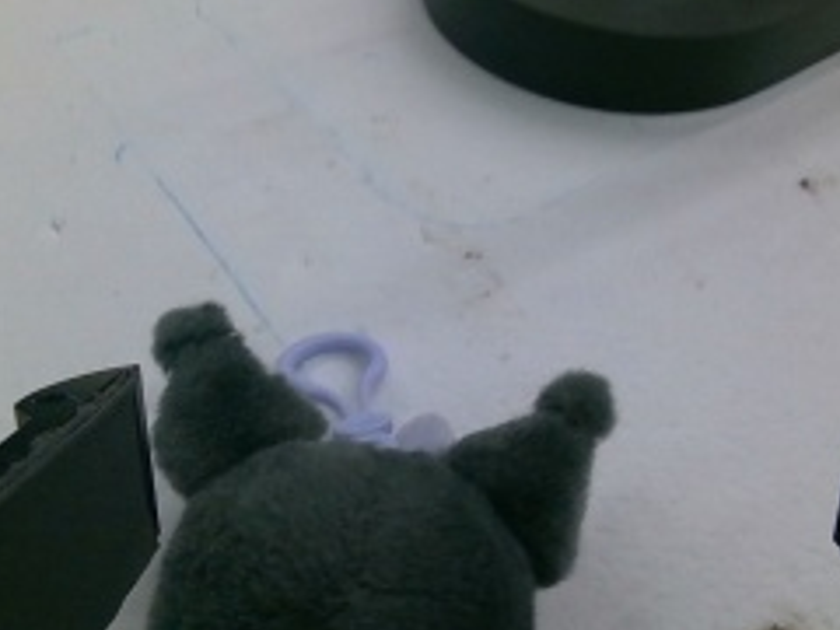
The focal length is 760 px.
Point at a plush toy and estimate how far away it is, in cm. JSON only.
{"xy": [362, 561], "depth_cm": 11.7}
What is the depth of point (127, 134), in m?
0.248
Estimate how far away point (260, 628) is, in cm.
11.1
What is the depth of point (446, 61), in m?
0.276
